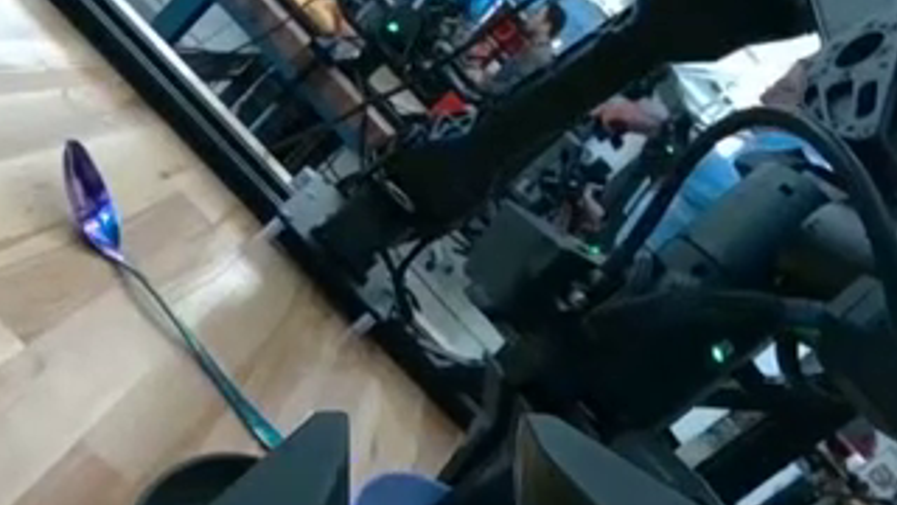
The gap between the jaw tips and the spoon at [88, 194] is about 44.1 cm.
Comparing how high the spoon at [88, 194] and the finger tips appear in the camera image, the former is higher.
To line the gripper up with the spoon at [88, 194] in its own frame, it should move 16.7 cm left and 6.2 cm down.
